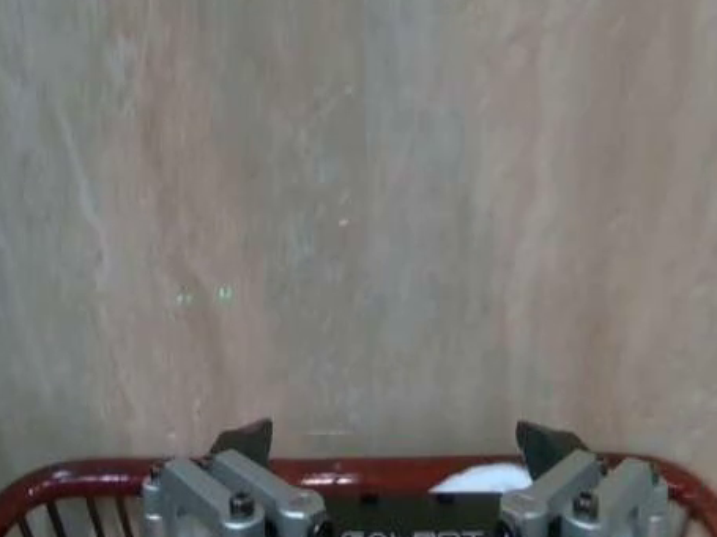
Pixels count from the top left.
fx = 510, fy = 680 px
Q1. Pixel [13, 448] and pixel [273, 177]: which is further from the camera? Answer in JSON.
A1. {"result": "pixel [13, 448]"}

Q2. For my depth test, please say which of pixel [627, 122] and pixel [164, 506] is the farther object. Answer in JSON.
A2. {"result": "pixel [627, 122]"}

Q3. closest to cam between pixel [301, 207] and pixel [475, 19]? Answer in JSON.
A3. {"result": "pixel [475, 19]"}

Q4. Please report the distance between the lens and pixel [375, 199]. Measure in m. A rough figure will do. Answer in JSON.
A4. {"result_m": 0.24}

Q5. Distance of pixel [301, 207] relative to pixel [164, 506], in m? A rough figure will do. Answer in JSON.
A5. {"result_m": 0.12}

